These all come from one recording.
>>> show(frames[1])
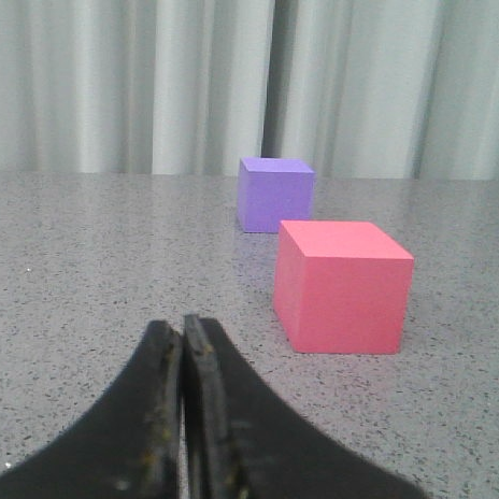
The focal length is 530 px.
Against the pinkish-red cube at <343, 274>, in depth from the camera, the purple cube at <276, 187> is farther.
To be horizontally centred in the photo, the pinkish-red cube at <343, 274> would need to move left.
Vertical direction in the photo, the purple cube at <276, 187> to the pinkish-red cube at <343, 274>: down.
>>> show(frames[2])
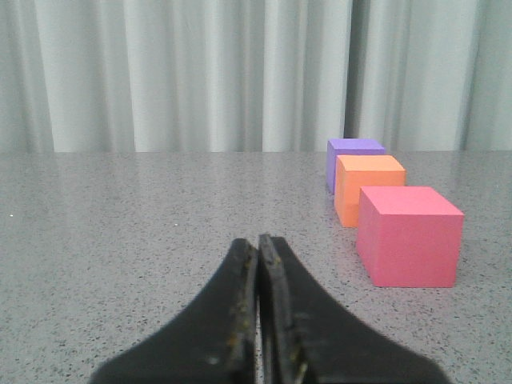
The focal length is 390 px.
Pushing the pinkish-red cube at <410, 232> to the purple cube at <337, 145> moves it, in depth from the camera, farther
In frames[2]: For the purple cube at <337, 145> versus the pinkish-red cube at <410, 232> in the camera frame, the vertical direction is up.
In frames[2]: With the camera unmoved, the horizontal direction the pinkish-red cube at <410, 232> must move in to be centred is left.
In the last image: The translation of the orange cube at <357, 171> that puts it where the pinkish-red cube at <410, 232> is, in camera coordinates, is 1.2cm to the right, 4.5cm down and 9.9cm back.
